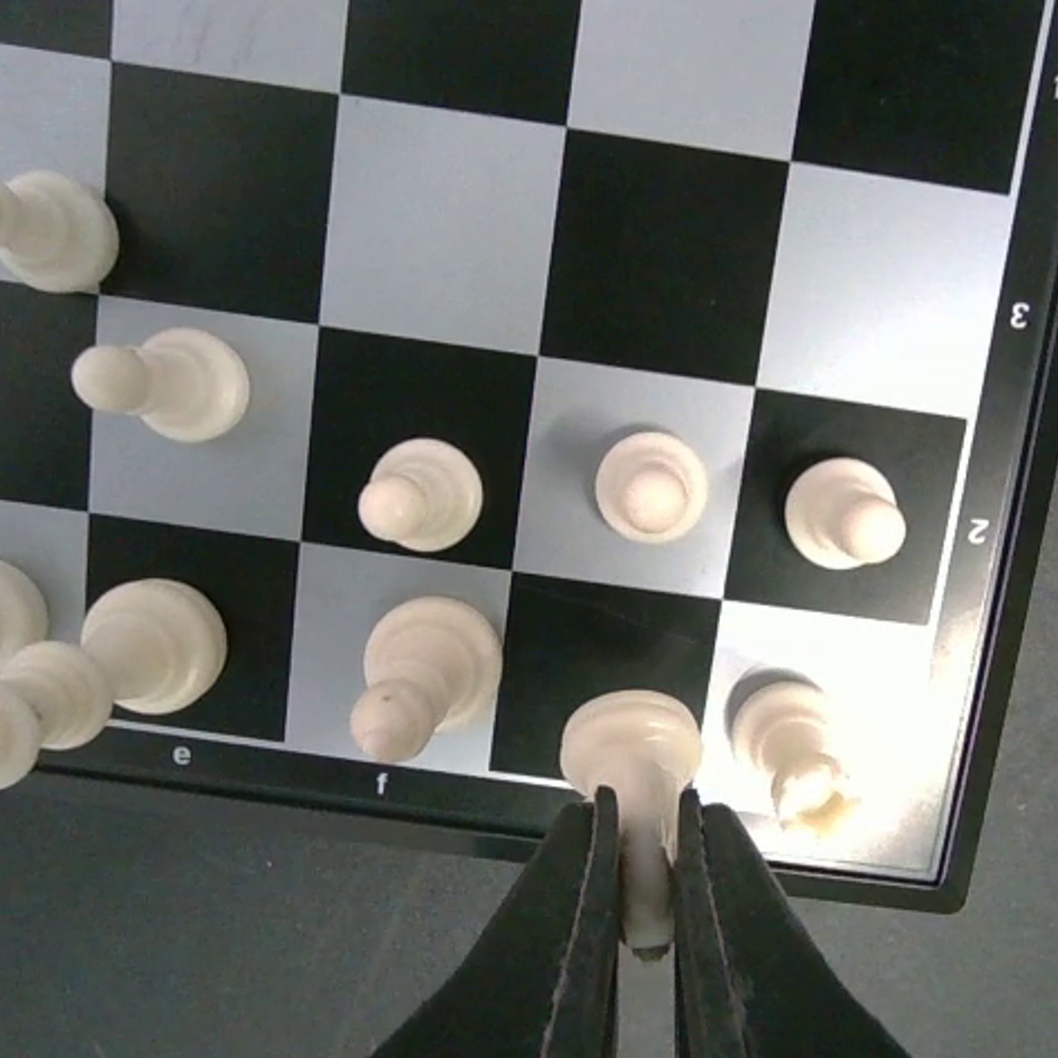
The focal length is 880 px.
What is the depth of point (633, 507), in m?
0.107
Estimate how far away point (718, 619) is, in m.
0.132
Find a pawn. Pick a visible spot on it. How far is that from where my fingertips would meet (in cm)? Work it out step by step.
Where the fingertips would meet: at (653, 846), depth ≈ 9.6 cm
Pawn: at (187, 382), depth ≈ 11.5 cm
Forward = object depth − fingertip depth = 11.5 − 9.6 = 1.9 cm
Right of the fingertips ≈ -6.1 cm
Down from the fingertips ≈ -5.4 cm
Distance = √(forward² + right² + down²) = √(1.9² + (-6.1)² + (-5.4)²) = 8.4 cm
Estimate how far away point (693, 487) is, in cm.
12.1
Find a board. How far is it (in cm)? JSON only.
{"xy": [785, 234], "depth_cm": 12.3}
